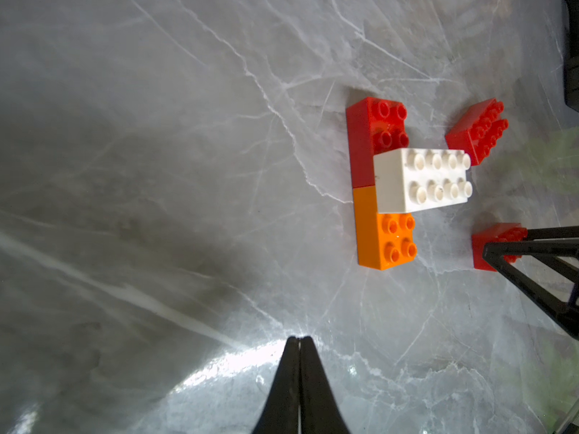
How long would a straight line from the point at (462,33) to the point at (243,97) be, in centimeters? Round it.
approximately 24 cm
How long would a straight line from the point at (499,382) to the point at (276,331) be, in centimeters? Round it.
approximately 29 cm
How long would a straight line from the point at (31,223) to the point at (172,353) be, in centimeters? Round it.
approximately 7 cm
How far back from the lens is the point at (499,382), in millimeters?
approximately 258 mm
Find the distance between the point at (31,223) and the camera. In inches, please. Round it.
approximately 3 in
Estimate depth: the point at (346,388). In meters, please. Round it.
approximately 0.15 m
